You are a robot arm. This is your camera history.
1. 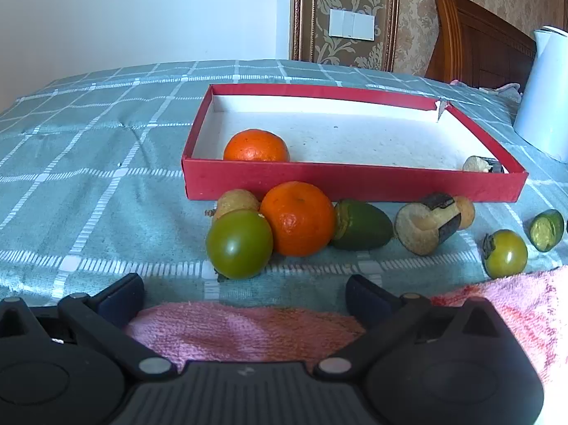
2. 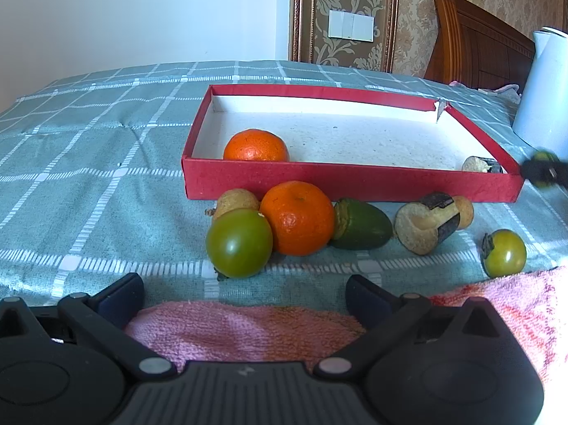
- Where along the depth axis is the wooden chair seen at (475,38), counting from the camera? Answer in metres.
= 0.886
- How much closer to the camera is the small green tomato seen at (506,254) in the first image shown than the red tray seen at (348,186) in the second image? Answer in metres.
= 0.067
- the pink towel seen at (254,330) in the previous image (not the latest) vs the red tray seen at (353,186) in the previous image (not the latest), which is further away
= red tray
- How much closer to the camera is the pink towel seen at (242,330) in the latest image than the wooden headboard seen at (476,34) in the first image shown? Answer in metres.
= 0.759
